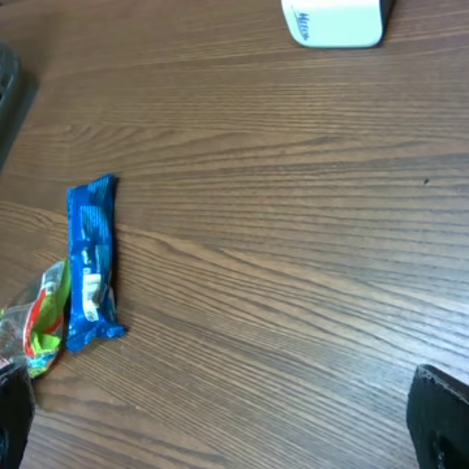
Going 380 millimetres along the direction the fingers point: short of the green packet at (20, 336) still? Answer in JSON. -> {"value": false}
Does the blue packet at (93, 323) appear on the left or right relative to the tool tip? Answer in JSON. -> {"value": "left"}
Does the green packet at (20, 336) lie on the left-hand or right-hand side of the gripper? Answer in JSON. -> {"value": "left"}
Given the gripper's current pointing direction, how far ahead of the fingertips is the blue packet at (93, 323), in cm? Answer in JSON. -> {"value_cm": 25.8}
